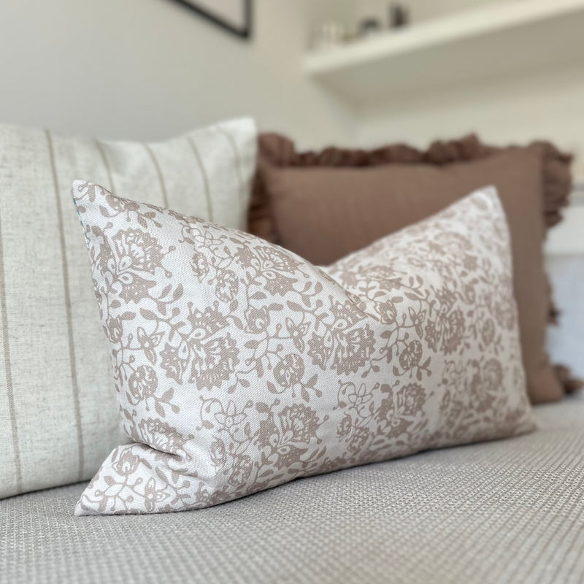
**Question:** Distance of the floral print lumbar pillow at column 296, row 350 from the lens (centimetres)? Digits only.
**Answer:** 98.7

